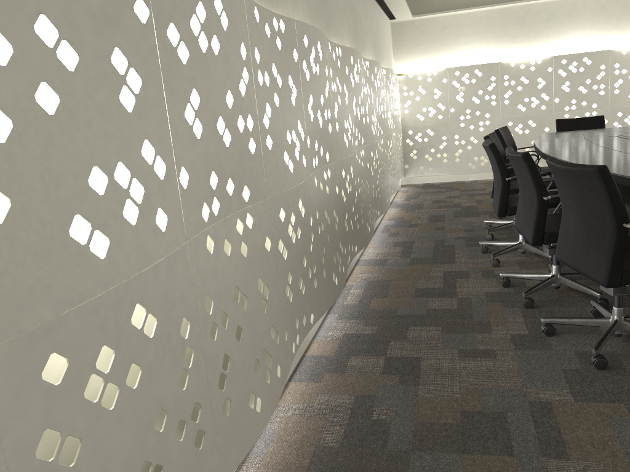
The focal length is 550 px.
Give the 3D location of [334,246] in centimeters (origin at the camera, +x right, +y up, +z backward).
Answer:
(10, -5, -281)

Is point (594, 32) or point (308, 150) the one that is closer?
point (308, 150)

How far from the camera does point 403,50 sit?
22.3 feet

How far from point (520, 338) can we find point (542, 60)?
5045 millimetres

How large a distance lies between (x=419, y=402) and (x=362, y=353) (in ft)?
1.52

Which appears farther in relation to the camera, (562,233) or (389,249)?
(389,249)

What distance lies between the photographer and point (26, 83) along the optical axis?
0.81 m

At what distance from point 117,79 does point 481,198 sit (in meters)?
5.08

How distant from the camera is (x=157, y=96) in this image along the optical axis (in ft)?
3.84

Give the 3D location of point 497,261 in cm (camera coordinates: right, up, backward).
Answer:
(111, -16, -333)

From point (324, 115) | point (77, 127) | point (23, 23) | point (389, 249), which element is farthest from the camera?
point (389, 249)

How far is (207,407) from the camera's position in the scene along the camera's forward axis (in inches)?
52.8

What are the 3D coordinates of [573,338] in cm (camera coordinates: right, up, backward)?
(109, -43, -229)

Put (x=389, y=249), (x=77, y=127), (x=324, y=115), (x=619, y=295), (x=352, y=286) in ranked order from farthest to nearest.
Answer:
(x=389, y=249) → (x=352, y=286) → (x=324, y=115) → (x=619, y=295) → (x=77, y=127)

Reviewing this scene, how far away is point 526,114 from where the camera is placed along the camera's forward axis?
650 centimetres

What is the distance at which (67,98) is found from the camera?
2.94ft

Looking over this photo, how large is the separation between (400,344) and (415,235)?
208cm

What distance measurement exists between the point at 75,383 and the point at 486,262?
299 centimetres

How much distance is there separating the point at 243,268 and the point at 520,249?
2390 mm

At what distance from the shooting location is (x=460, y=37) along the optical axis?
6624 mm

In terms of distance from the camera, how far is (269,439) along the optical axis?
5.85 ft

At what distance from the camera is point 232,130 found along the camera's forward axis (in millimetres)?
1583

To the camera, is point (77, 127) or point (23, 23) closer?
point (23, 23)
